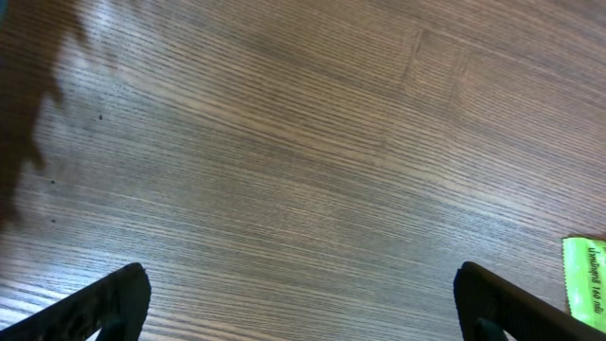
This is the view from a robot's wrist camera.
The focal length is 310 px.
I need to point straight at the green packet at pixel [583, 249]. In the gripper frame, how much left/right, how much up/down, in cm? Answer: Right: 21 centimetres, down: 8 centimetres.
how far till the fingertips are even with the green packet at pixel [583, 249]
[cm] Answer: 11 centimetres.
